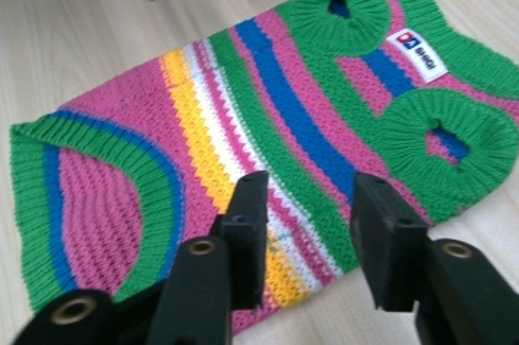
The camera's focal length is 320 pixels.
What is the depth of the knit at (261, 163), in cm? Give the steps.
True size: about 27.0 cm
Edge pixels: (24, 278), (492, 52)
Size in pixels = sqrt((492 - 24)^2 + (278 - 52)^2) = 520 px
Depth = focal length * true size / size in pixels = 320 * 27.0 / 520 = 16.6 cm
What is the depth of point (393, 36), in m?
0.186
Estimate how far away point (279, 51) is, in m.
0.189
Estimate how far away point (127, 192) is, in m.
0.163
